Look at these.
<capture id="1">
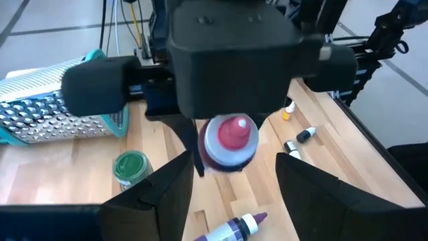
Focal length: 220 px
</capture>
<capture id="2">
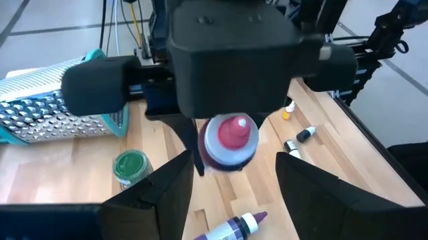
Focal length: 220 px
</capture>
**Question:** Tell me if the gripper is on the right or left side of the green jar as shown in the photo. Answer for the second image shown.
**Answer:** right

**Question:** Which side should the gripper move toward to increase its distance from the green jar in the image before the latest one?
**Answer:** right

